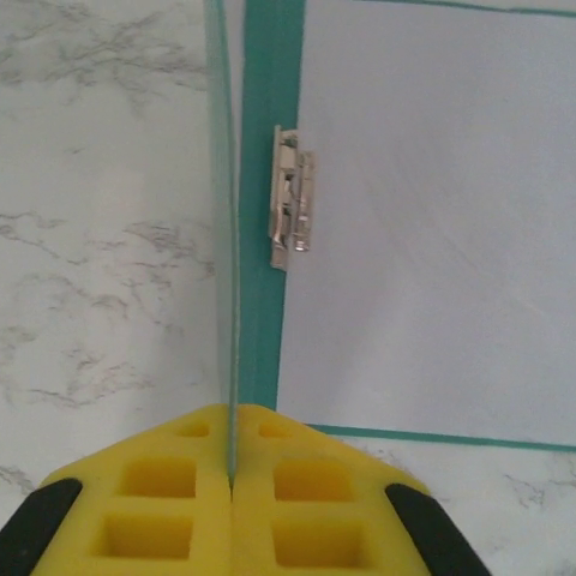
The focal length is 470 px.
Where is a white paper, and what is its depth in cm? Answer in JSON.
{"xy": [443, 299], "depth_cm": 31.1}
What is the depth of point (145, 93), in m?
0.330
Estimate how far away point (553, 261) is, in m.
0.314
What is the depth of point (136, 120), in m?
0.328
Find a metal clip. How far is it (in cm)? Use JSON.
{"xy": [292, 203], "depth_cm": 32.0}
